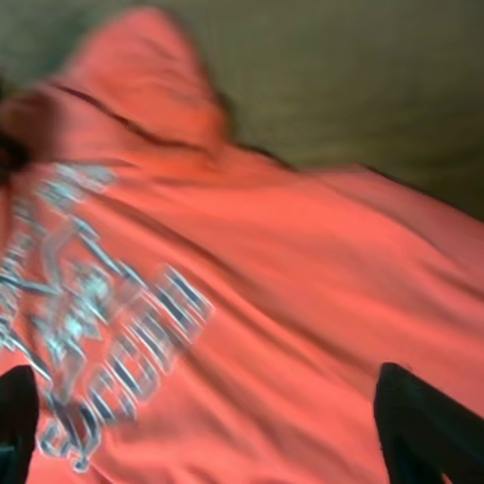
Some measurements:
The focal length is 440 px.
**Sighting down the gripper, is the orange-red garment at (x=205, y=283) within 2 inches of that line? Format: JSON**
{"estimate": false}

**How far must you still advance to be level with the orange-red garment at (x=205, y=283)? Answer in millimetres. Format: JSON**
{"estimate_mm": 242}

